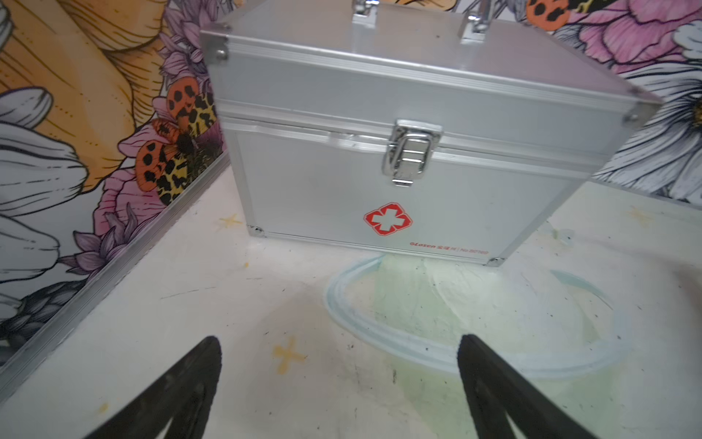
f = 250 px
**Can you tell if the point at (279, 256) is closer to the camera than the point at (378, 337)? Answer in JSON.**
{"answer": false}

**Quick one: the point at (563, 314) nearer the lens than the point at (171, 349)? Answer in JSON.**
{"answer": false}

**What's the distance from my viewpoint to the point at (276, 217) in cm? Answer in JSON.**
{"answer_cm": 21.5}

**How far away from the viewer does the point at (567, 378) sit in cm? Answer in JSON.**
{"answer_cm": 18.3}

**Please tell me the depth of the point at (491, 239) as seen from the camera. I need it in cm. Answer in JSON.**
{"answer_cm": 20.8}

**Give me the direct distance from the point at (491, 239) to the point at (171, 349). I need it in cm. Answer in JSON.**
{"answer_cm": 25.9}

